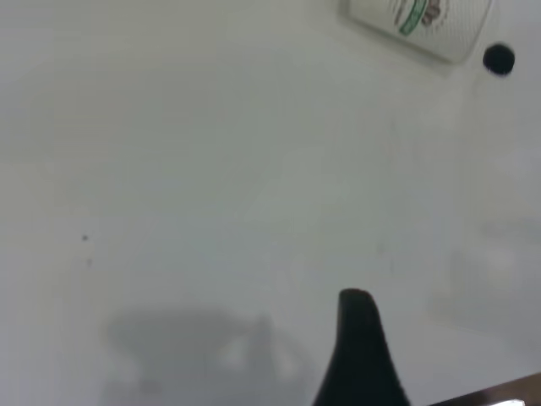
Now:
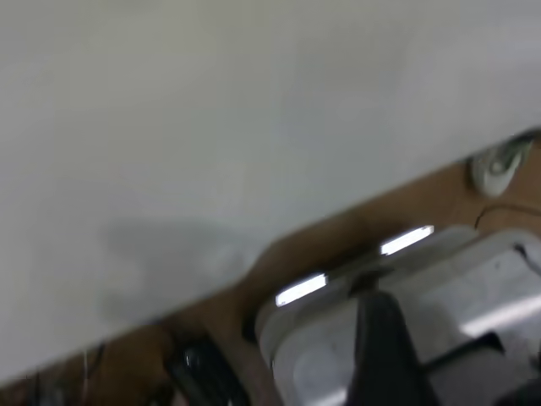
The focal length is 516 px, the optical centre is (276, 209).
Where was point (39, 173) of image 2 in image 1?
[164, 287]
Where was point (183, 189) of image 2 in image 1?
[312, 330]
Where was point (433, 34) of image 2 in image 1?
out of view
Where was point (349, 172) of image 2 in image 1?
[501, 342]
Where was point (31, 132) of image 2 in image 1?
[167, 242]
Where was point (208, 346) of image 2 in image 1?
out of view
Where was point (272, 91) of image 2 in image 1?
[422, 237]
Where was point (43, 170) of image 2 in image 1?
[170, 284]
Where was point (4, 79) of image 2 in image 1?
[152, 183]
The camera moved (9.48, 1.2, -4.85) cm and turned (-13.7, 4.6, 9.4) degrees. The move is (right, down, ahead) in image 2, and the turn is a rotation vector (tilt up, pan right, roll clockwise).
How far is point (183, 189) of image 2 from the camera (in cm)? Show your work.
In image 1: (312, 330)
Lens distortion: small
With the camera's turn undone = (312, 330) rotated by (13.7, -4.6, -9.4) degrees = (279, 201)
Disparity in x = 279 − 183 = 96 px
Pixels from centre = 279 − 276 = 3 px
Depth = (focal length × move right − pixels from centre × move ahead) ÷ disparity = (516 × 9.48 − 3 × (-4.85)) ÷ 96 = (4891.68 − (-14.55)) ÷ 96 = 4906.23 ÷ 96 = 51.1 cm
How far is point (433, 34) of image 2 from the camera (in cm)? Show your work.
In image 1: out of view, so can't triangulate
Depth by eye ≈ 56.9 cm
